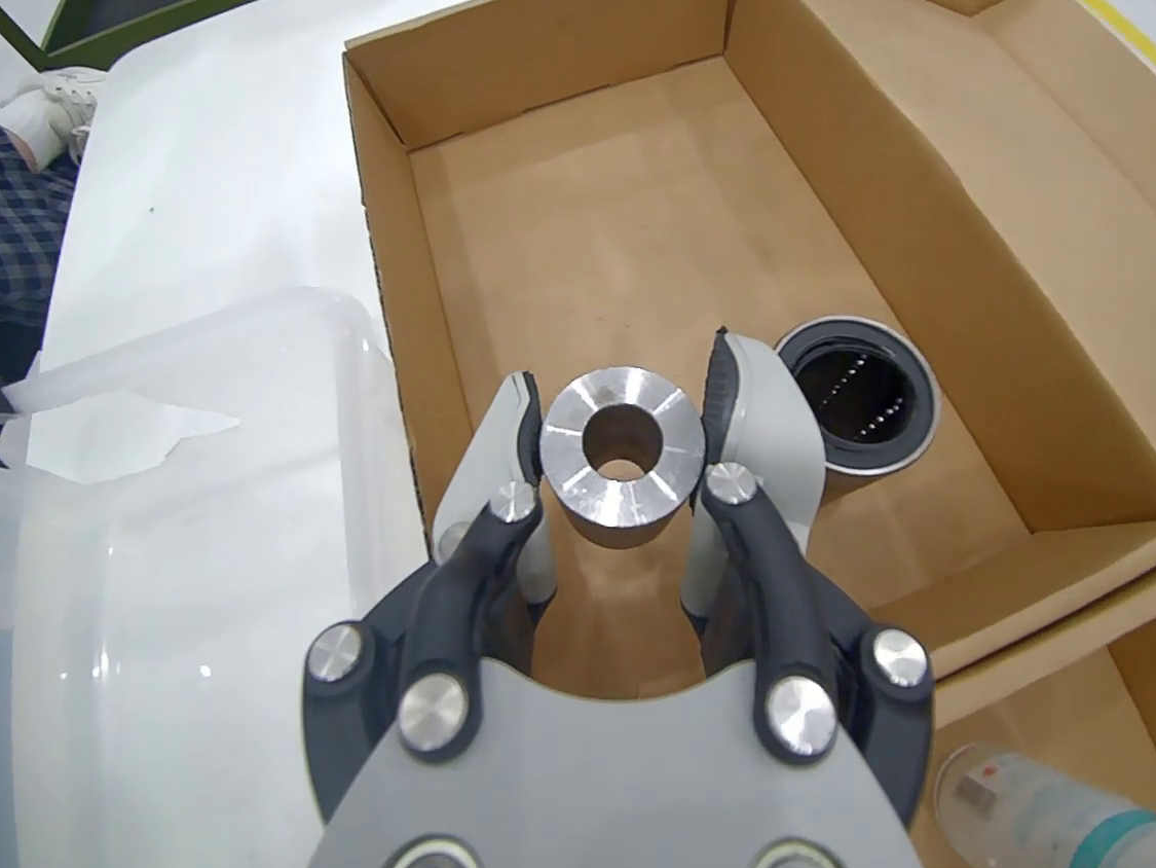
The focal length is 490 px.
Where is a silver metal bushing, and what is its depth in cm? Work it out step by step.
Location: (622, 411)
Opposite edges: (566, 511), (676, 387)
Apparent span = √((676 − 566)² + (511 − 387)²) = 166 px
True span ≈ 3.7 cm
Depth = focal length × true span ÷ apparent span = 490 × 3.7 ÷ 166 = 10.9 cm
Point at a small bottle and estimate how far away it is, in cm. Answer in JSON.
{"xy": [1088, 860], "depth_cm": 9.6}
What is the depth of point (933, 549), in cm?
18.9
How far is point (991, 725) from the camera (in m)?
0.166
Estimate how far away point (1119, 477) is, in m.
0.147
